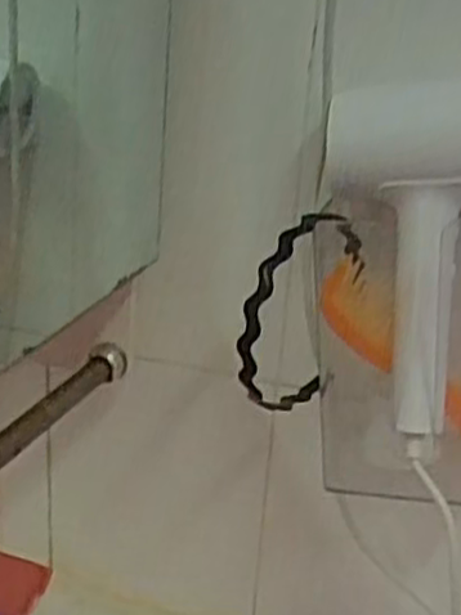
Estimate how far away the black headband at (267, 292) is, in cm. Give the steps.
Endpoints: (329, 211), (261, 407)
Actual span ≈ 13.2 cm
Span in pixels = √((329 − 261)² + (407 − 211)²) = 207 px
Focal length ≈ 920 px
Distance from the camera = focal length × actual span ÷ span in pixels = 920 × 13.2 ÷ 207 = 58.7 cm
